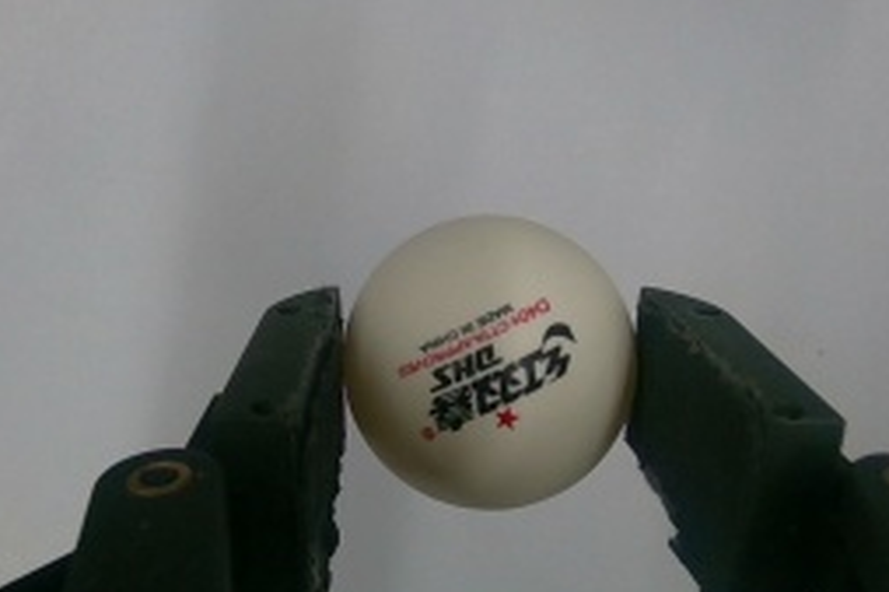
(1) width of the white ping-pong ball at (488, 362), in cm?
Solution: 3 cm
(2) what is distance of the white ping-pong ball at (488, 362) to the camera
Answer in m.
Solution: 0.08 m
